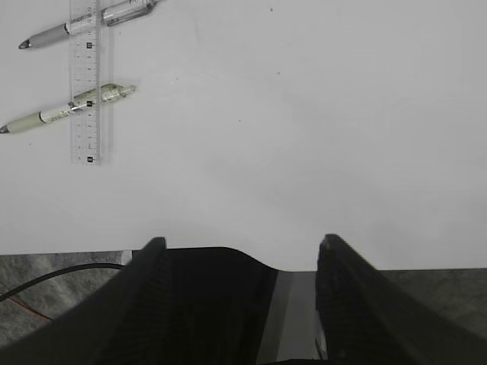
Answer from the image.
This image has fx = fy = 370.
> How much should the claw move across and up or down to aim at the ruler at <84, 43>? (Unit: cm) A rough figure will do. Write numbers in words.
left thirteen centimetres; up four centimetres
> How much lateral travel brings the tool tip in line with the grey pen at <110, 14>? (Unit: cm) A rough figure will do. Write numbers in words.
left eleven centimetres
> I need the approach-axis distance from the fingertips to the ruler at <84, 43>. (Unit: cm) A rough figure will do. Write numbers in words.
twenty-five centimetres
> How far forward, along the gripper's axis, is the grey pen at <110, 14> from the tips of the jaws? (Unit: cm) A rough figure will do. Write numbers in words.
twenty-five centimetres
